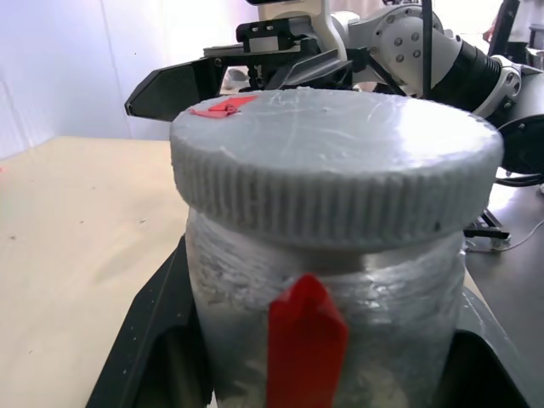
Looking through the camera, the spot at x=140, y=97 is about 157 mm away.
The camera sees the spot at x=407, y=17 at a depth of 240 mm.
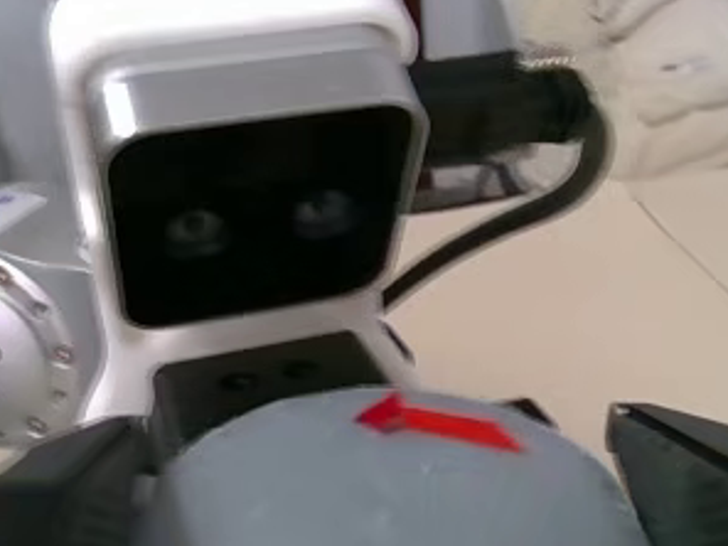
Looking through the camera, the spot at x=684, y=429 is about 89 mm away.
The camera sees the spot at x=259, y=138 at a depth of 124 mm.
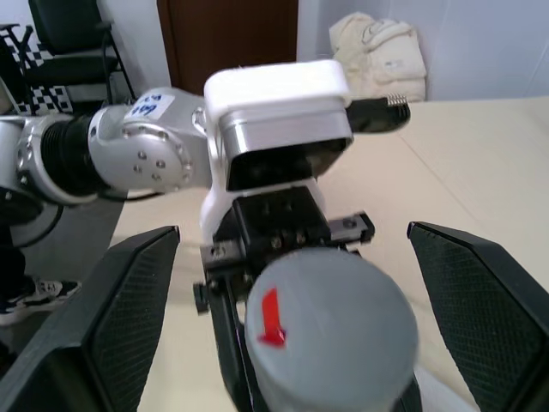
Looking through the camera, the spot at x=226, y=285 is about 137 mm away.
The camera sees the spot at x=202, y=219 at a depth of 184 mm.
